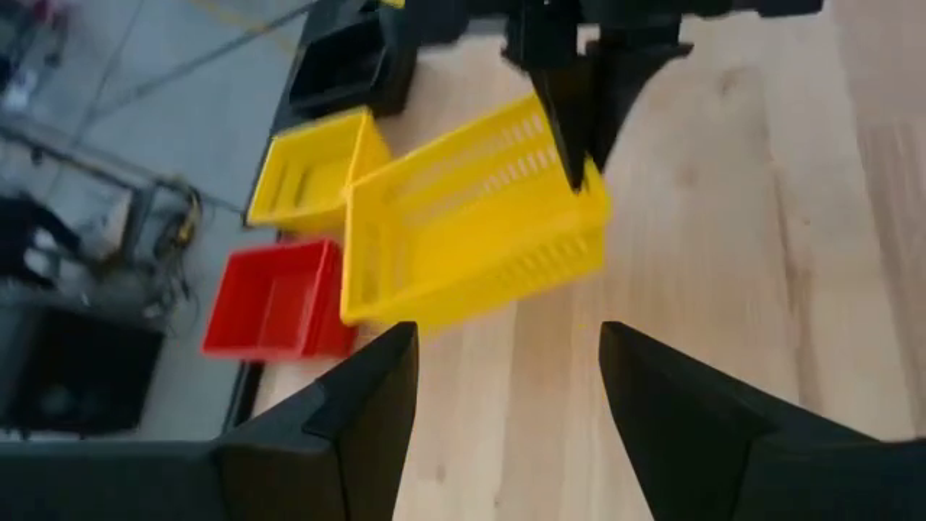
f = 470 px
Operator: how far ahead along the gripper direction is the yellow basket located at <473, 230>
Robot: About 8.1 inches.
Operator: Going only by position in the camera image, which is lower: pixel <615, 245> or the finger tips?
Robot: The finger tips.
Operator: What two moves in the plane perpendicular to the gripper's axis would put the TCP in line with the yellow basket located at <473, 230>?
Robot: 0.2 inches to the left, 1.2 inches down.
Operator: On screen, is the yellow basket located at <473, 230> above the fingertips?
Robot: Yes.
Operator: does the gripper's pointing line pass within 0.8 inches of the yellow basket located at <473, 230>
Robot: No.
